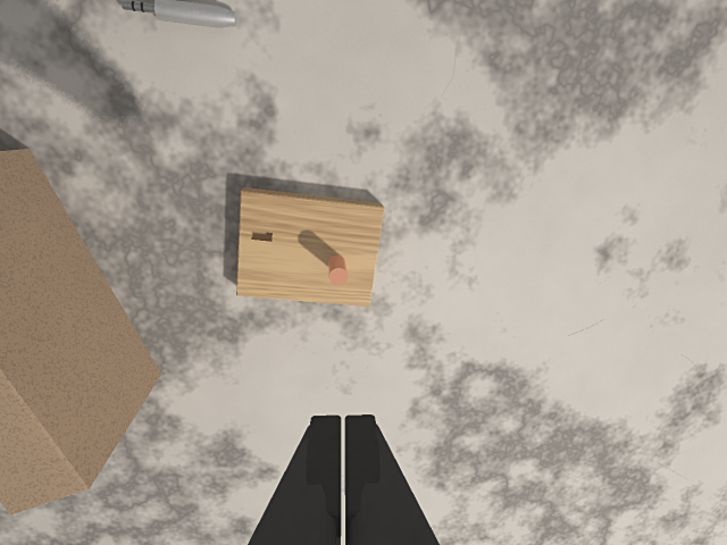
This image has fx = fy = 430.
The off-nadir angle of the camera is 20°.
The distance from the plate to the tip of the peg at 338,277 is 20 millimeters.
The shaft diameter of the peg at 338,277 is 9 millimeters.
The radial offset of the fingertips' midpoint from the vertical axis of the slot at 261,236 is 43 millimeters.
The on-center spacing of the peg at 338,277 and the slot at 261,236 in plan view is 39 millimeters.
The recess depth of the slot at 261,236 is 4 millimeters.
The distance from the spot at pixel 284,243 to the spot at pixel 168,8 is 108 millimeters.
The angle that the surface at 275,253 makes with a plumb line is 90°.
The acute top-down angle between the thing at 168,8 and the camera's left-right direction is 6°.
